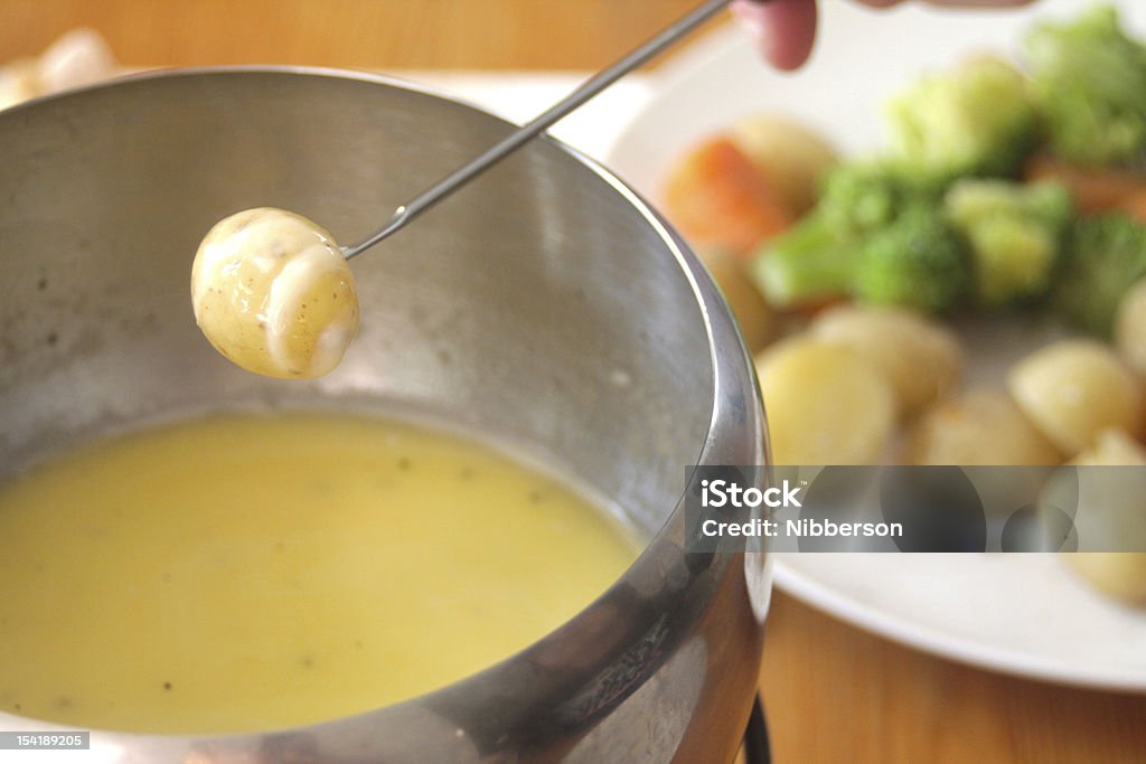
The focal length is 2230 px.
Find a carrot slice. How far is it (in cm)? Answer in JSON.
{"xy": [722, 198], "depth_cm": 65.0}
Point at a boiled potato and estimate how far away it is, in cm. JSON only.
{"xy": [274, 294], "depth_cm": 41.0}
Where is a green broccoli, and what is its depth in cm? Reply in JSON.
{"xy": [866, 261], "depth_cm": 64.7}
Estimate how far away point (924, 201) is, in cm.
66.7
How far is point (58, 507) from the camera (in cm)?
50.4
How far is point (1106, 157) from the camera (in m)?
0.68
